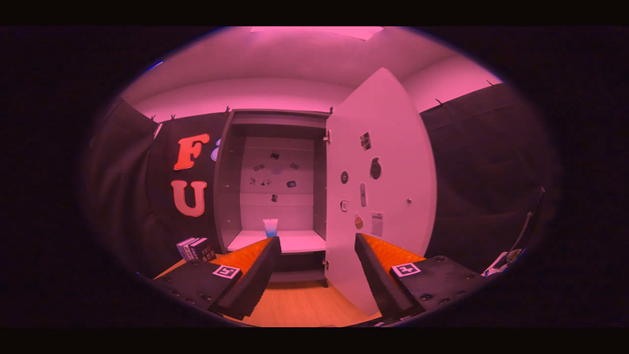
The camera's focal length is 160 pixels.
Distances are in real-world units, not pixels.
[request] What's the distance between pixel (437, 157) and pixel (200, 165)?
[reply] 62.4 in
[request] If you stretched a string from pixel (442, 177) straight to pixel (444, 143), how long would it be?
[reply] 10.1 in
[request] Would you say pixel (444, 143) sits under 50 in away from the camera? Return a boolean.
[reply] true
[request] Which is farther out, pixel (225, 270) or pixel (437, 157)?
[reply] pixel (437, 157)
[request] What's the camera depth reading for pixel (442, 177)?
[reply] 31.7 in
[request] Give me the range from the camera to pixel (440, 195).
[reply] 31.9 in
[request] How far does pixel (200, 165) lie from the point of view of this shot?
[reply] 34.5 in
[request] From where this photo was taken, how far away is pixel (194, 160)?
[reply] 34.3 in
